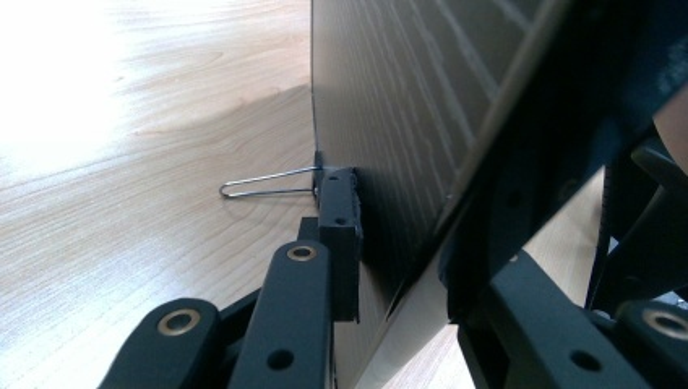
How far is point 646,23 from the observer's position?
0.03 m

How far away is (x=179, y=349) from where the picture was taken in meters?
0.05

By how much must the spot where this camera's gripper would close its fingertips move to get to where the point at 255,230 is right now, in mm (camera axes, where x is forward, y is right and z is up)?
(130, -71, -23)

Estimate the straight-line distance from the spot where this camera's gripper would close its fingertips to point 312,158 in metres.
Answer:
0.20

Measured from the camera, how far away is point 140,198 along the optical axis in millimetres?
224

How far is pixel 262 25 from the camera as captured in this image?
40.3cm

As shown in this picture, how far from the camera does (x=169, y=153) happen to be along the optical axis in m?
0.25

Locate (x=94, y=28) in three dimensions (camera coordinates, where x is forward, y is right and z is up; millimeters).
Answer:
(299, -214, 143)

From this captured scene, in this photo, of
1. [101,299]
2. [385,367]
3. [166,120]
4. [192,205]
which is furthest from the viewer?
[166,120]

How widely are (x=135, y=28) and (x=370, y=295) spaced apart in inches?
13.70

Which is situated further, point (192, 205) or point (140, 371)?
point (192, 205)

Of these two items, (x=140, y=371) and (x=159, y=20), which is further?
(x=159, y=20)

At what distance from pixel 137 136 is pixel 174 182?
0.154 ft

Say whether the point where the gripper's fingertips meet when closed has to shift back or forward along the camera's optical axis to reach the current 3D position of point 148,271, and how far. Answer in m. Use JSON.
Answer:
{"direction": "forward", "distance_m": 0.089}

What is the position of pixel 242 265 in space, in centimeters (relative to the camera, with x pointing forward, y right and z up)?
(22.4, -6.5, -4.5)

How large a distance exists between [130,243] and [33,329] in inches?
2.26

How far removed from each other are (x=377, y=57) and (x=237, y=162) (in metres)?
0.20

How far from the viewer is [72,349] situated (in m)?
0.17

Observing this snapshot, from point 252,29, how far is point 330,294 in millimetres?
393

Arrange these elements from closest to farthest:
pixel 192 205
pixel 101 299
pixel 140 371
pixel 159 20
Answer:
pixel 140 371 → pixel 101 299 → pixel 192 205 → pixel 159 20

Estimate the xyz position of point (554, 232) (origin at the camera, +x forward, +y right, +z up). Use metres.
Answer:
(0.375, 0.225, -0.041)

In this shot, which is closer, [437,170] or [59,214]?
[437,170]

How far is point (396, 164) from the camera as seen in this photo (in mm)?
75

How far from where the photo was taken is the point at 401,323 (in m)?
0.08

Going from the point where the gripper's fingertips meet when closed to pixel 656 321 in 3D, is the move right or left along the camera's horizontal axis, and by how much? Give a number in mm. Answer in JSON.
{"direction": "right", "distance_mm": 43}

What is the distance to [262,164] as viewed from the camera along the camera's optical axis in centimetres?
27.9

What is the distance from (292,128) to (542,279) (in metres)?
0.27
